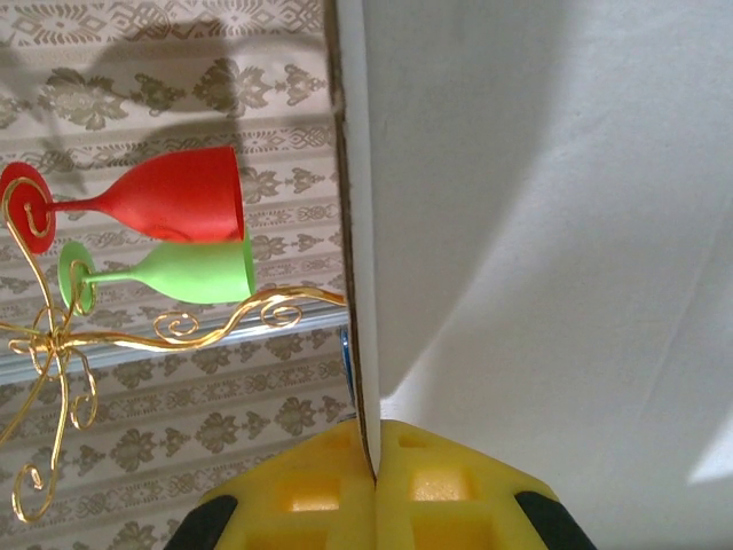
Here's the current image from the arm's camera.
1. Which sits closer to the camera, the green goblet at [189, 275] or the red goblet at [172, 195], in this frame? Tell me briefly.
The nearer one is the red goblet.
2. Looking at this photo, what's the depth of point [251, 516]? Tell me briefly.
Estimated at 2.3 in.
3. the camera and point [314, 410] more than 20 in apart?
Yes.
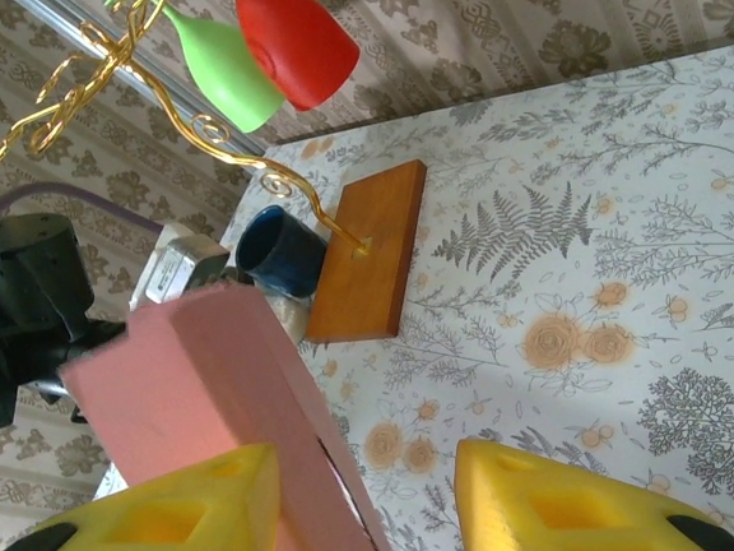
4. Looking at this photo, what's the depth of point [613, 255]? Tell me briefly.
Estimated at 15.1 in.
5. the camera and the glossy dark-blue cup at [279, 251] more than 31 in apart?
No.
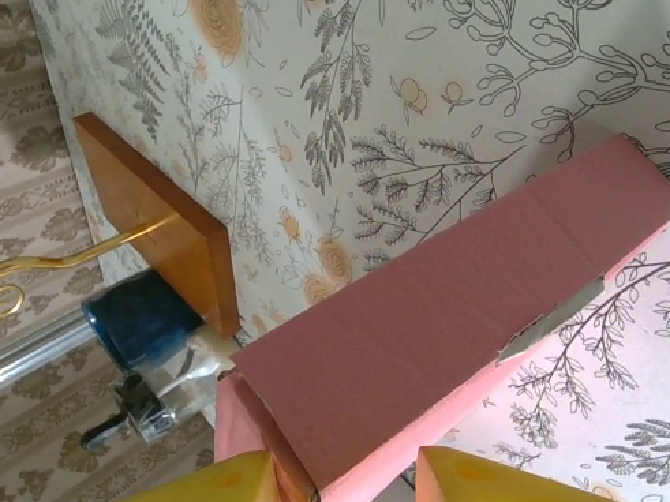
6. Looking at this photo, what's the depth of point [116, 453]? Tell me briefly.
Estimated at 31.0 in.
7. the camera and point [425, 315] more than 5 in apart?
No.
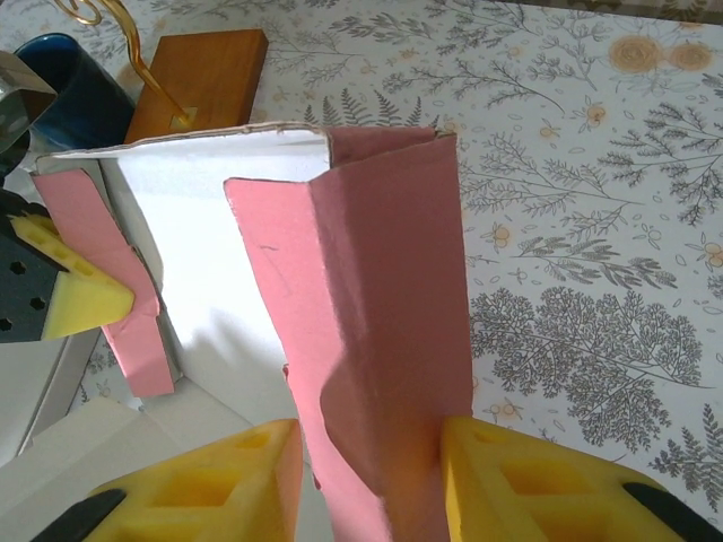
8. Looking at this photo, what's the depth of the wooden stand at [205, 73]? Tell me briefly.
Estimated at 17.3 in.
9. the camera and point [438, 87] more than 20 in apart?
No.
